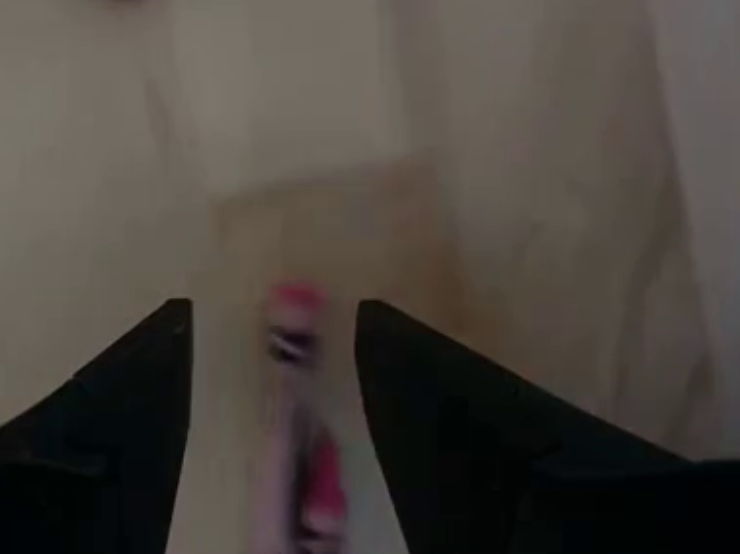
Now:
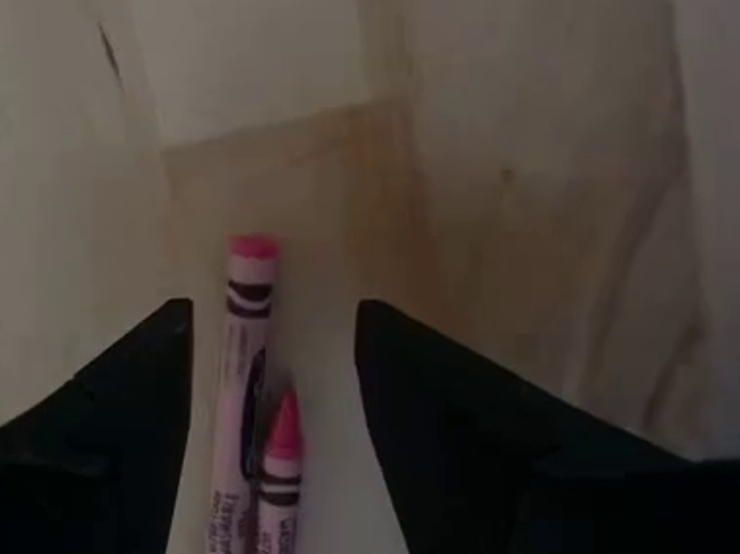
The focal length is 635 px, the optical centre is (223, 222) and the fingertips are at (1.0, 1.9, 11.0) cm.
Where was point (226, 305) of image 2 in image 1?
[269, 349]
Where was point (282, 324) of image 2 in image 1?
[322, 374]
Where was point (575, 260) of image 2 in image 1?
[593, 306]
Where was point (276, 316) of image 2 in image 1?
[319, 366]
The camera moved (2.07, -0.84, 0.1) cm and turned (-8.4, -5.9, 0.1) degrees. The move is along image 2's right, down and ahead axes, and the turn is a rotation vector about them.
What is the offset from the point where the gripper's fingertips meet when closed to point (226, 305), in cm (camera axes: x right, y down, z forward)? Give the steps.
Same point in image 1: (269, 349)
Lens distortion: small
Without the rotation = (269, 349) rotated by (8.4, 5.9, -0.1) degrees = (334, 255)
Parallax in x = 334 - 226 = 108 px
Pixels from centre = 334 - 223 = 111 px
Depth = (focal length * move right - pixels from centre * move ahead) / parallax = (635 * 2.07 - 111 * 0.1) / 108 = (1314.45 - 11.1) / 108 = 1303.35 / 108 = 12.1 cm
Right of the camera = (x - centre x) * depth / focal length = (226 - 223) * 12.1 / 635 = 0.1 cm
Down from the camera = (y - centre y) * depth / focal length = (305 - 222) * 12.1 / 635 = 1.6 cm
Offset = (right, down, depth) - fingertips = (0.1, 1.6, 12.1) - (1.0, 1.9, 11.0) = (-0.9, -0.3, 1.1) cm
Would the fingertips close on that exact spot? maybe
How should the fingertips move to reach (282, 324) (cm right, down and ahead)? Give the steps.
Same point in image 1: (322, 374)
Lens distortion: small
Without the rotation = (322, 374) rotated by (8.4, 5.9, -0.1) degrees = (387, 280)
Parallax in x = 387 - 282 = 105 px
Pixels from centre = 387 - 223 = 164 px
Depth = (focal length * move right - pixels from centre * move ahead) / parallax = (635 * 2.07 - 164 * 0.1) / 105 = (1314.45 - 16.4) / 105 = 1298.05 / 105 = 12.4 cm
Right of the camera = (x - centre x) * depth / focal length = (282 - 223) * 12.4 / 635 = 1.2 cm
Down from the camera = (y - centre y) * depth / focal length = (324 - 222) * 12.4 / 635 = 2.0 cm
Offset = (right, down, depth) - fingertips = (1.2, 2.0, 12.4) - (1.0, 1.9, 11.0) = (0.2, 0.1, 1.4) cm
Would the fingertips close on that exact spot? maybe
